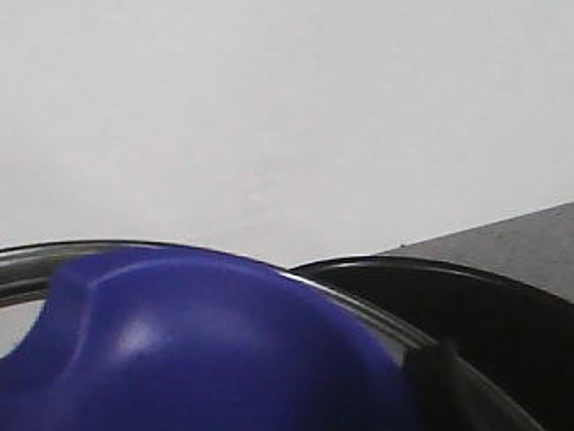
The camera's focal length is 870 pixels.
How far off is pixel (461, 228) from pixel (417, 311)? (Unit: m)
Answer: ~0.342 metres
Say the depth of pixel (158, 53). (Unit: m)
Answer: ~0.493 metres
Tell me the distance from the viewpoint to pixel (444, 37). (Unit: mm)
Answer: ~619 millimetres
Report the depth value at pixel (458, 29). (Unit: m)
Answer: ~0.624 metres
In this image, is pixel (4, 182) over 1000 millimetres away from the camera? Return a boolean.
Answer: false
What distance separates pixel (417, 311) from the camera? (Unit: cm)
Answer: ~40.2 centimetres
